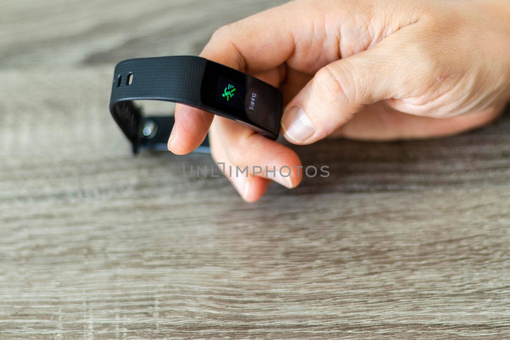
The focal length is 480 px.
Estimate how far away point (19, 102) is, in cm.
29.0
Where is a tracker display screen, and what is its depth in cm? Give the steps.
Location: (241, 97)
Endpoints: (204, 79), (280, 117)
Span in the image = √((280 − 204)² + (117 − 79)²) = 85 px
Actual span ≈ 3.9 cm
Depth = focal length × actual span ÷ span in the image = 480 × 3.9 ÷ 85 = 22.0 cm
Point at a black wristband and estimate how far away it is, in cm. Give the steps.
Location: (191, 92)
Endpoints: (112, 94), (281, 100)
Span in the image = √((281 − 112)² + (100 − 94)²) = 169 px
Actual span ≈ 7.4 cm
Depth = focal length × actual span ÷ span in the image = 480 × 7.4 ÷ 169 = 21.0 cm
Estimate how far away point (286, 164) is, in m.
0.238
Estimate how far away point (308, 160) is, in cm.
26.8
